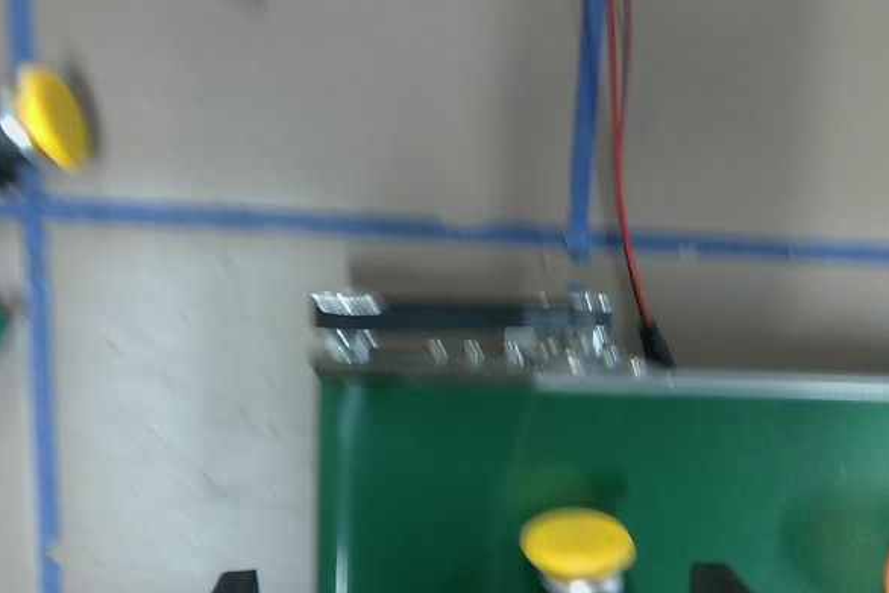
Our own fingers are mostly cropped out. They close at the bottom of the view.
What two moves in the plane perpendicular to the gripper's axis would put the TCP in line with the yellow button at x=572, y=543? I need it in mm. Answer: right: 47 mm, down: 35 mm
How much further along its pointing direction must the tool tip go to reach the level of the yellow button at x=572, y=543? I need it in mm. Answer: 104 mm
